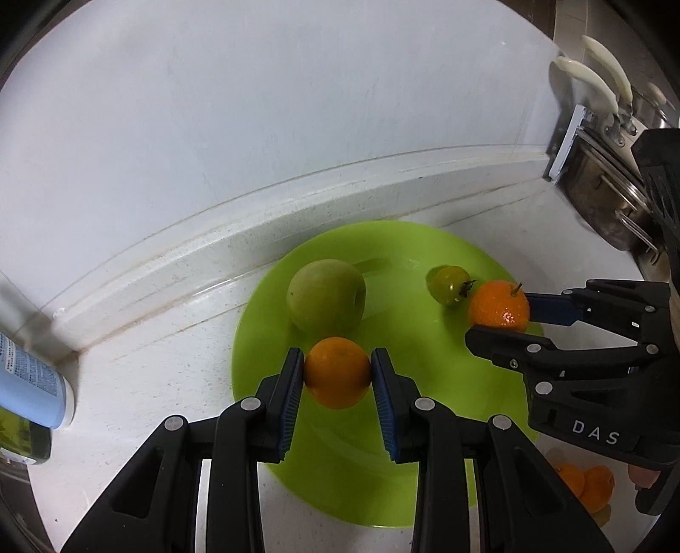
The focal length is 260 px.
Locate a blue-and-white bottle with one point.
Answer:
(30,387)

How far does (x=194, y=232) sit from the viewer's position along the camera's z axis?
0.17 m

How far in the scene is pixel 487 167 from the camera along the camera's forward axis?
0.25 metres

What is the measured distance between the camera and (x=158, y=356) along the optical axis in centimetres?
17.0

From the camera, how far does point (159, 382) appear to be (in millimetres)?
158

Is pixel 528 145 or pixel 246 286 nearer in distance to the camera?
pixel 246 286

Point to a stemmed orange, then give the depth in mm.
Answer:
(498, 306), 124 mm

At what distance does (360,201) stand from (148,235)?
175 millimetres

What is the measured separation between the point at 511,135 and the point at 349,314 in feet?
1.07

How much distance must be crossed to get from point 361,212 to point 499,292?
13.8cm

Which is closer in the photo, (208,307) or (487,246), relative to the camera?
(208,307)

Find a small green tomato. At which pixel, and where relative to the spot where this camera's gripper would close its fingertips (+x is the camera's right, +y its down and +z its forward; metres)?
[448, 285], offset (0.078, -0.037, 0.040)

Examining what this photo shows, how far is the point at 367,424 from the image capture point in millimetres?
142

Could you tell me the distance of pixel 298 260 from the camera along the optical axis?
194 mm

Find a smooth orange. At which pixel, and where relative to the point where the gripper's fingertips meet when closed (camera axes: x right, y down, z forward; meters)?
(337, 374), offset (0.001, 0.001, -0.027)

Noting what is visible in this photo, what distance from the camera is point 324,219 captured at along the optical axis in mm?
212

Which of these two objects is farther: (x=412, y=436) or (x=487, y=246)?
(x=487, y=246)

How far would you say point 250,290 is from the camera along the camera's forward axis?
8.06 inches

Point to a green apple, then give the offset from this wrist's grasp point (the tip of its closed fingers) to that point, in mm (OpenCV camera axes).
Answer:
[326, 296], offset (-5, -31, 12)

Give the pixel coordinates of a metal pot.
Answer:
(607, 199)

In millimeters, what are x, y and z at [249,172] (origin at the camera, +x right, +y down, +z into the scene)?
(-61, -82, 164)

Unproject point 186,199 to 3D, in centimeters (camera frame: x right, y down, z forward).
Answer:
(-10.5, -6.3, 15.4)

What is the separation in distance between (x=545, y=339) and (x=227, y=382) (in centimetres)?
19.2
